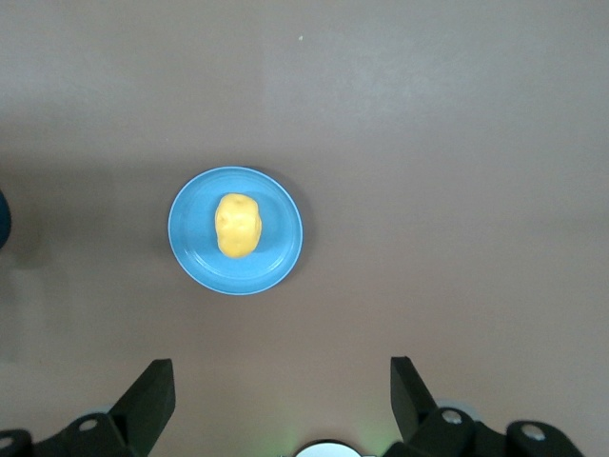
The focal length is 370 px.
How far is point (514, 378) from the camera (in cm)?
63.9
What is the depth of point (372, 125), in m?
0.518
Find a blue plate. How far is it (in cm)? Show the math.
Location: (252, 273)
Edge pixels: (168, 230), (302, 230)
Apparent span = 302 − 168 = 134 px
Real span ≈ 19.8 cm
Distance = focal length × real span ÷ apparent span = 370 × 19.8 ÷ 134 = 54.7 cm
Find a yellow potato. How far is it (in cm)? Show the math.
Location: (238, 218)
Edge pixels: (238, 194), (238, 257)
Apparent span = 257 − 194 = 63 px
Real span ≈ 8.8 cm
Distance = focal length × real span ÷ apparent span = 370 × 8.8 ÷ 63 = 51.7 cm
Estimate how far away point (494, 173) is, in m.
0.535
